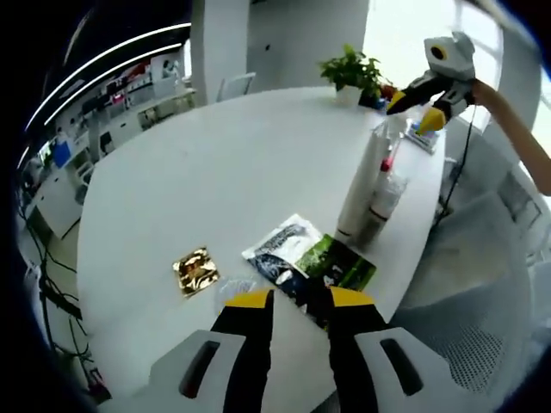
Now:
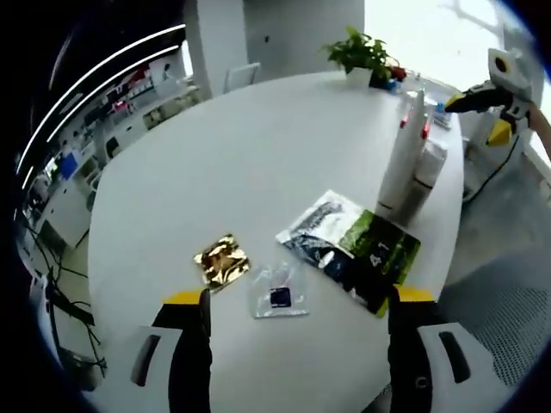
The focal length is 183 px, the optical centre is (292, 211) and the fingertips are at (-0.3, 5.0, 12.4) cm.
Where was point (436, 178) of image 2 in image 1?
[392, 210]
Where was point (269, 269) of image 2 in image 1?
[234, 280]
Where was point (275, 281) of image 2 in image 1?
[239, 291]
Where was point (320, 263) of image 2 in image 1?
[278, 280]
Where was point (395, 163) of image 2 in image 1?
[352, 194]
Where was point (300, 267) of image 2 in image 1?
[261, 281]
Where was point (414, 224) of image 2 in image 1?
[372, 250]
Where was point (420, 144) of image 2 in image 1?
[378, 177]
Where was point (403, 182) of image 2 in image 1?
[359, 213]
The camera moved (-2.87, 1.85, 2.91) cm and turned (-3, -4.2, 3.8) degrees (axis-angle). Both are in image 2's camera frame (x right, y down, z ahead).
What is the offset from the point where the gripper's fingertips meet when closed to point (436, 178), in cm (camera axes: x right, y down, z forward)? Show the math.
In image 1: (392, 210)
Lens distortion: too large to triangulate
Depth ~ 15.4 cm
Right of the camera ~ 15.9 cm
Down from the camera ~ -3.7 cm
Offset = (right, down, depth) - fingertips = (15.9, -3.7, 15.4) - (-0.3, 5.0, 12.4) = (16.2, -8.7, 3.0) cm
Between the fingers? no
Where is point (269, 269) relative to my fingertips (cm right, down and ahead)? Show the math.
In image 1: (234, 280)
Lens distortion: too large to triangulate
Depth ~ 20.3 cm
Right of the camera ~ -2.7 cm
Down from the camera ~ 6.7 cm
Offset = (right, down, depth) - fingertips = (-2.7, 6.7, 20.3) - (-0.3, 5.0, 12.4) = (-2.4, 1.7, 7.9) cm
Between the fingers? no
